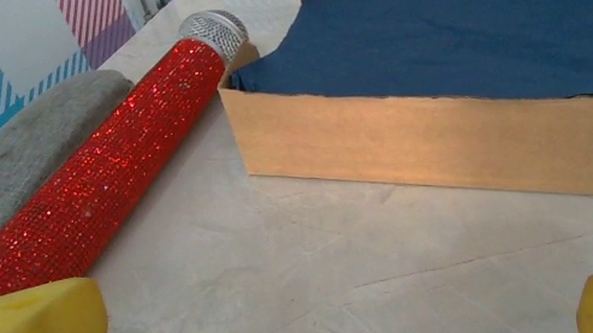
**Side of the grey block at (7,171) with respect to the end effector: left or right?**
left

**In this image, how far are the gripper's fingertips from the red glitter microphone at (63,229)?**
about 161 millimeters

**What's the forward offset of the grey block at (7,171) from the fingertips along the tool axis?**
about 132 millimeters

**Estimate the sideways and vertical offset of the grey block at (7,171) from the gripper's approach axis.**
164 millimeters to the left, 50 millimeters down

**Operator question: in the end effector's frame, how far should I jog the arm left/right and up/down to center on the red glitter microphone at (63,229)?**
118 millimeters to the left, 56 millimeters down

